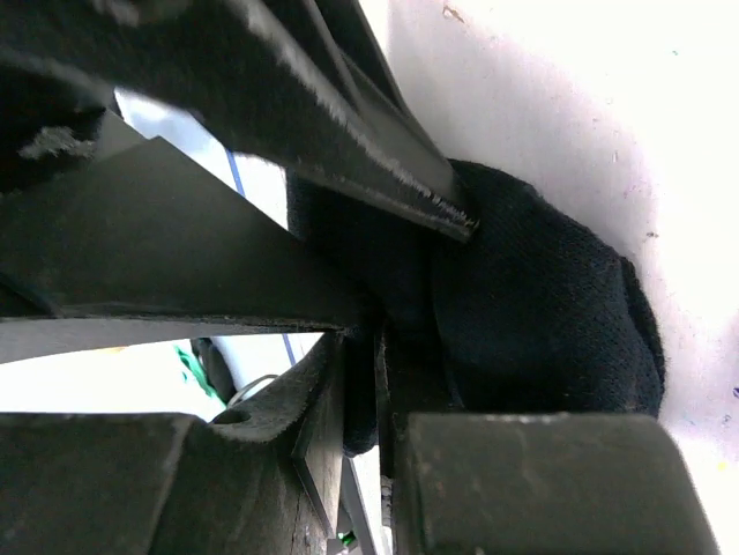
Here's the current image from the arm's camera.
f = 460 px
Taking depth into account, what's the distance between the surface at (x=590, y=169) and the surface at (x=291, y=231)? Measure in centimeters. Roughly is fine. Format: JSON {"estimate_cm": 8}
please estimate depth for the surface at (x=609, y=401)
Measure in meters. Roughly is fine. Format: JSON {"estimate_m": 0.09}
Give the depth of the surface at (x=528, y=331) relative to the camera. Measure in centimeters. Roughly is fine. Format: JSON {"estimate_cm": 9}
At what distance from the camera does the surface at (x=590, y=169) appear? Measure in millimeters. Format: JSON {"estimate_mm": 85}
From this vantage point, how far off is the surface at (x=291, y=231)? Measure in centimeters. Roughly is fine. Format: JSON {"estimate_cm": 14}
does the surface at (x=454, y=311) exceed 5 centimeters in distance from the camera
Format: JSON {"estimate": true}
